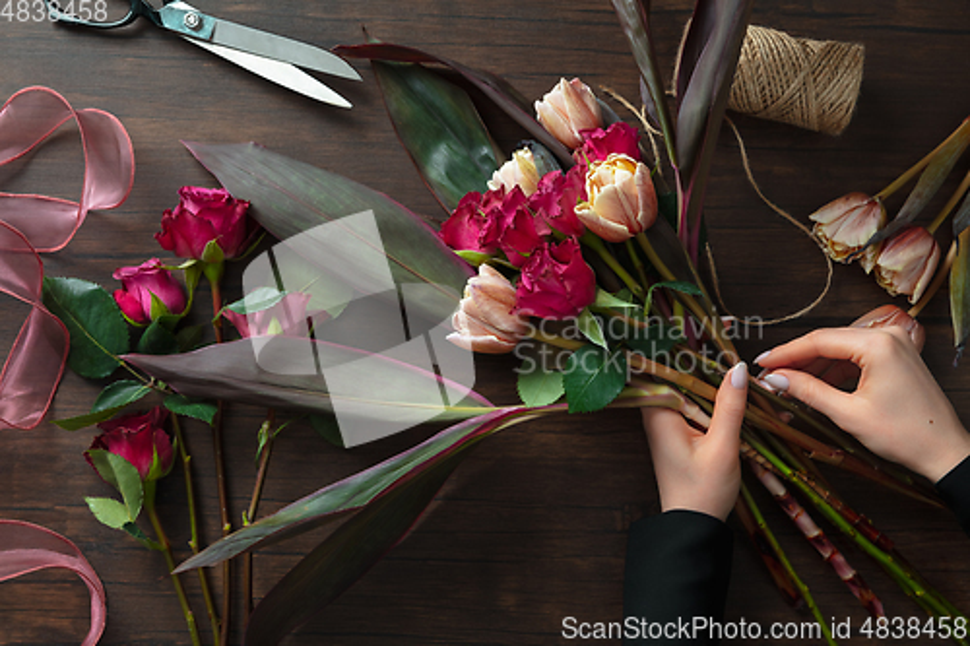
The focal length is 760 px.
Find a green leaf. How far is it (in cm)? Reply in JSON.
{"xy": [357, 487], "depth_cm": 54.6}
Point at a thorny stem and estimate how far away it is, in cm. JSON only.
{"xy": [194, 526], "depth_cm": 67.2}
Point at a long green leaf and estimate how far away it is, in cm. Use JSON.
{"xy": [311, 388], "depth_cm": 57.9}
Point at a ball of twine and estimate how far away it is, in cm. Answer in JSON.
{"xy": [798, 80], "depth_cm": 66.2}
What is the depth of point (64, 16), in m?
0.705
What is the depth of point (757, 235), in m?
0.712
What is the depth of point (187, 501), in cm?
68.9
